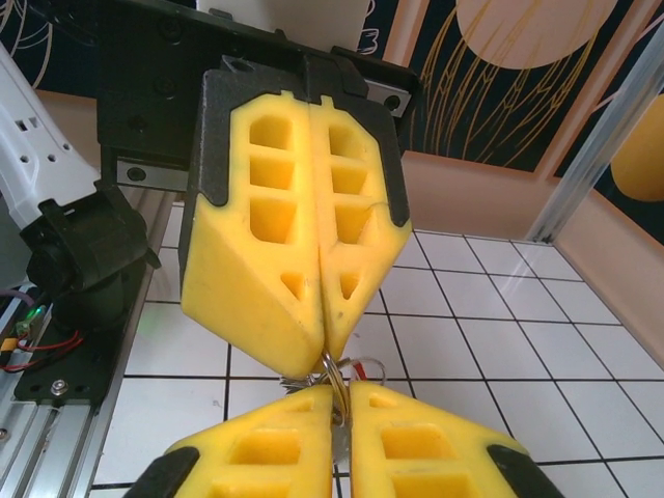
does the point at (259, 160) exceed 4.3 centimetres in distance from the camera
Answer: Yep
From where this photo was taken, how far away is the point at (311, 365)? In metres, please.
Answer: 0.085 metres
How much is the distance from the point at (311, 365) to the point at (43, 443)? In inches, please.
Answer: 14.4 inches
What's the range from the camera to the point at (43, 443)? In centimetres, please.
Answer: 33.4 centimetres
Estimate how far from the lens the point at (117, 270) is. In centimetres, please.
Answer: 39.2 centimetres
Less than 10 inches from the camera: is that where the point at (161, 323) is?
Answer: Nope
